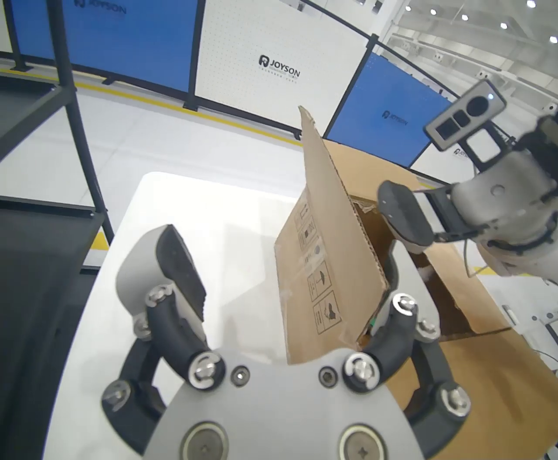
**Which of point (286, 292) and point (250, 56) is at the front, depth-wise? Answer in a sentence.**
Of point (286, 292) and point (250, 56), the one in front from the camera's view is point (286, 292).

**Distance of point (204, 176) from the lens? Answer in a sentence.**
From where the picture was taken, point (204, 176) is about 58.8 inches away.

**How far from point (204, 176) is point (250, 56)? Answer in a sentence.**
As the crow flies, point (250, 56) to point (204, 176) is 49.4 inches.

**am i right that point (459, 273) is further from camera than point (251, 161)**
no

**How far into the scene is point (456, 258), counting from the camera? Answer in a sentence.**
Measured from the camera, point (456, 258) is 13.9 inches away.

